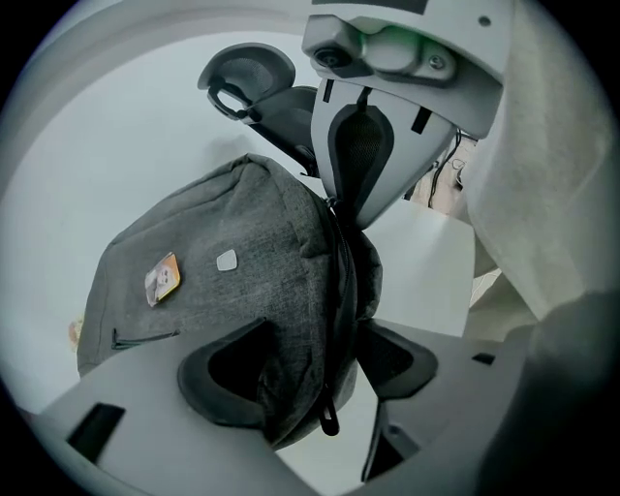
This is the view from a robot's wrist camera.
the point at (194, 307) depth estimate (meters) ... 0.11
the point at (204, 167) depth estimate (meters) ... 0.48
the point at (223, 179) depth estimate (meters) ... 0.17
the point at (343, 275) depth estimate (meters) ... 0.11
